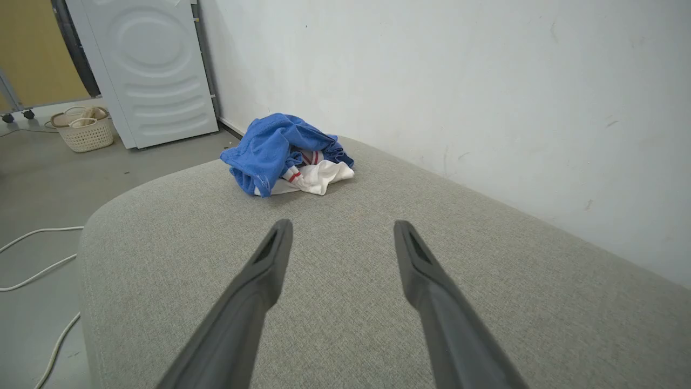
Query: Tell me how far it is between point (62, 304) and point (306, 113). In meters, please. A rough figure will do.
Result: Somewhere around 0.87 m.
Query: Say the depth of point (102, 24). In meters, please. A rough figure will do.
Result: Roughly 1.07 m from the viewpoint.
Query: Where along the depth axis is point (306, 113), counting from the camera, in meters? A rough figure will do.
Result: I'd estimate 0.95 m.
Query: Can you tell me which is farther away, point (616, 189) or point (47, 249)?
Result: Point (47, 249).
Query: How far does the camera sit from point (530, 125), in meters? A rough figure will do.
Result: About 0.44 m.
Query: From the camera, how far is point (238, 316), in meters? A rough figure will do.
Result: About 0.07 m.
